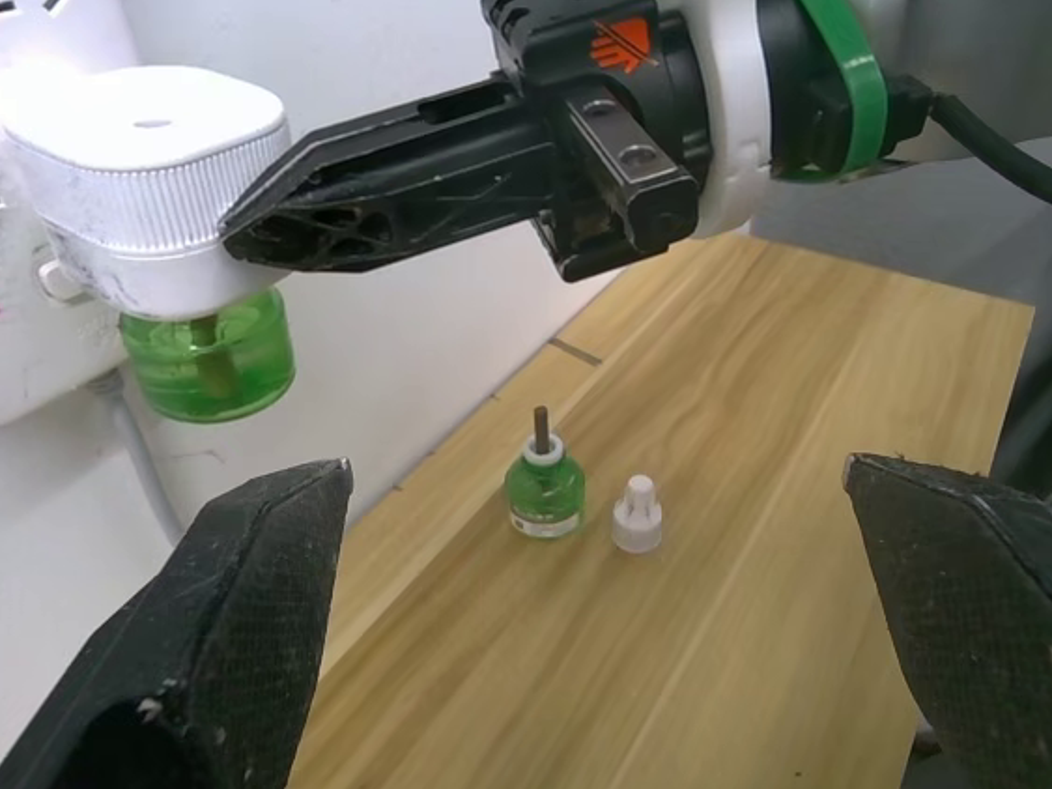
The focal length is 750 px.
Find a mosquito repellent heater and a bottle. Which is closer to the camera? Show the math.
Mosquito repellent heater: at (141, 154), depth ~ 15.2 cm
Bottle: at (210, 361), depth ~ 19.1 cm
Compare the depths: 15.2 < 19.1
Closer to the camera: mosquito repellent heater
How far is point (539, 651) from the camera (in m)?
0.351
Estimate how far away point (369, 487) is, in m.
0.423
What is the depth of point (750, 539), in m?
0.397
